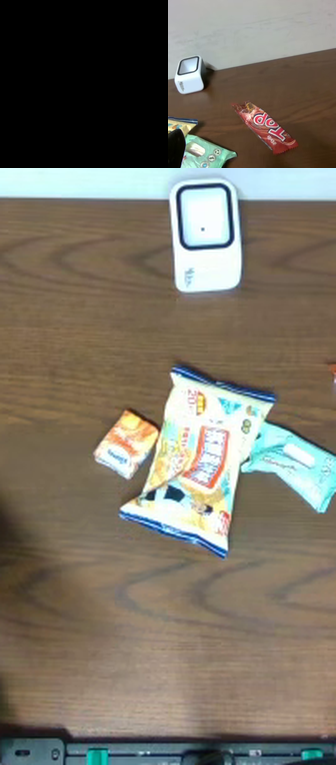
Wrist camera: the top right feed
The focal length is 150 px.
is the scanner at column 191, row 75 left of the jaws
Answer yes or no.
yes
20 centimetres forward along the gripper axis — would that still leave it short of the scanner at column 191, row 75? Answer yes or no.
yes
